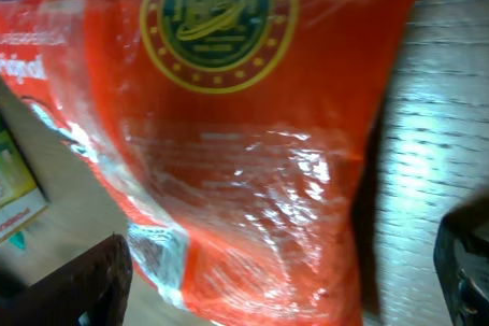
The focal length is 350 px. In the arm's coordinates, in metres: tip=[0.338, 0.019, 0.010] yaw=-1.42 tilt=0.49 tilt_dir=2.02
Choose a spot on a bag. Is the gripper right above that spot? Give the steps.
Bag: pixel (195, 52)
Where the gripper would land: (273, 259)
Error right in the image ≈ -0.012 m
Error up in the image ≈ 0.058 m
Image right, in the arm's axes = (cos(yaw), sin(yaw)) = (cos(-1.42), sin(-1.42)) = (0.150, -0.989)
Image up, in the arm's axes = (-sin(yaw), cos(yaw)) = (0.989, 0.150)
Move = error right × image right + error up × image up = -0.012 × (0.150, -0.989) + 0.058 × (0.989, 0.150) = (0.056, 0.021) m
Goal = tip + move = (0.338, 0.019) + (0.056, 0.021) = (0.394, 0.040) m
Distance to move = √(0.056² + 0.021²) = 0.060 m
Lined up (within 0.02 m)? 0.060 ≥ 0.02, so no
